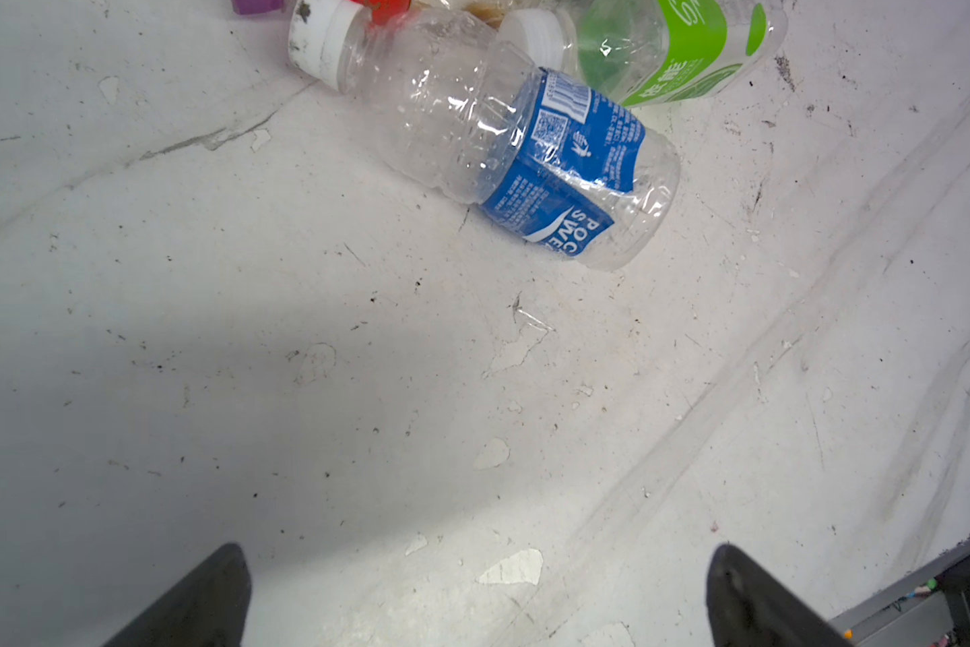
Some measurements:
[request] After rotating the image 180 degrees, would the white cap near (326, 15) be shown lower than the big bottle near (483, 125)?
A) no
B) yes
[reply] B
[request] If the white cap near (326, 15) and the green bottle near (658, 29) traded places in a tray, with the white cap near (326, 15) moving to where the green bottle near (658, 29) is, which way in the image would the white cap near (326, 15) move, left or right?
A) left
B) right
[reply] B
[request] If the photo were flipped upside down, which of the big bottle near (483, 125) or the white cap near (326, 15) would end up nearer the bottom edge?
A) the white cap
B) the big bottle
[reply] A
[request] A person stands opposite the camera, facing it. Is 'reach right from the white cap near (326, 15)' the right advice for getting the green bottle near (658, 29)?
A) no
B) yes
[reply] A
